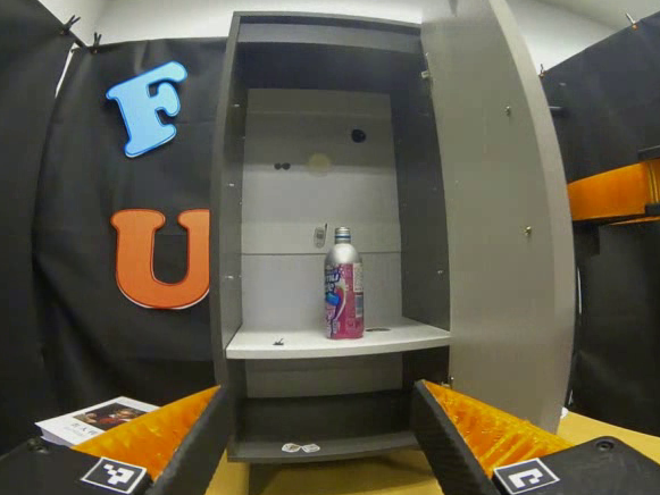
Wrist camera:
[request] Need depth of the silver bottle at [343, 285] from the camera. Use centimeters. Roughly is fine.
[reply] ~54 centimeters
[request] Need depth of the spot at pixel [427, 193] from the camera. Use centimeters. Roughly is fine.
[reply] ~62 centimeters
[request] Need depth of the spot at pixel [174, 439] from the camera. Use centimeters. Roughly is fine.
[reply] ~10 centimeters
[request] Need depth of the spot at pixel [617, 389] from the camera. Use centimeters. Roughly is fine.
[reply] ~84 centimeters
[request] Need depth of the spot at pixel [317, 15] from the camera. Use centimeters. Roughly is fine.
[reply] ~53 centimeters
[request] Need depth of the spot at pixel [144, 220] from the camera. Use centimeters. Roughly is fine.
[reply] ~86 centimeters
